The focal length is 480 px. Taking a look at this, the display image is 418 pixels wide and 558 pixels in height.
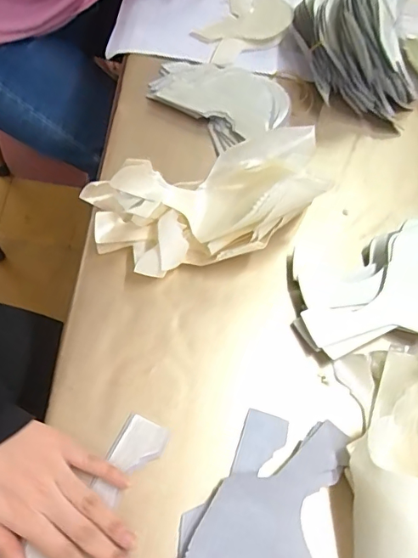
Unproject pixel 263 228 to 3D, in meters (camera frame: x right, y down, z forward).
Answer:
(0.045, -0.041, 0.427)

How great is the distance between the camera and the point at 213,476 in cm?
36.1

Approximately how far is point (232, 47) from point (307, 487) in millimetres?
466

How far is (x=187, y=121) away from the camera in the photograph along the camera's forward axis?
1.728ft

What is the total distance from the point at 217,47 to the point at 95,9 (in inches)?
10.77

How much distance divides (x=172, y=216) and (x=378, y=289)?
19.3 centimetres

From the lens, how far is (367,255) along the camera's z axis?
475 millimetres

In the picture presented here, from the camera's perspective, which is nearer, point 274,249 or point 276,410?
point 276,410

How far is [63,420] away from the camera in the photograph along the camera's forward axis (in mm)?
361

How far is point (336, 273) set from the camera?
0.46 m

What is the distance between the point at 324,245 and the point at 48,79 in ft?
1.56

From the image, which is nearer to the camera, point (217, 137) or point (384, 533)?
point (384, 533)

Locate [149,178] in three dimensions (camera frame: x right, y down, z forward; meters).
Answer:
(-0.052, -0.083, 0.420)

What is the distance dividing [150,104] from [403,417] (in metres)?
0.39

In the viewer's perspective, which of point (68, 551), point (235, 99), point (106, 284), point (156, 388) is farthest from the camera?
point (235, 99)

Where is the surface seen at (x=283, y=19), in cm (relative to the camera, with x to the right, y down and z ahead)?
(7.7, -28.0, 58.2)

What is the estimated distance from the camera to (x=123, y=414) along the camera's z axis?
373 mm

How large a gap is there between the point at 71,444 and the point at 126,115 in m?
0.35

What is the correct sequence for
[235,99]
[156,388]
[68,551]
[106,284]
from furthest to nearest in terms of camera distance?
[235,99] > [106,284] > [156,388] > [68,551]

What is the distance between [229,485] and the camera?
1.162 ft

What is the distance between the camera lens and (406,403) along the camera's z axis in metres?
0.40

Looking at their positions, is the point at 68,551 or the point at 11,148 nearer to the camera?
the point at 68,551

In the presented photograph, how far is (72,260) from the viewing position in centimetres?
121.3
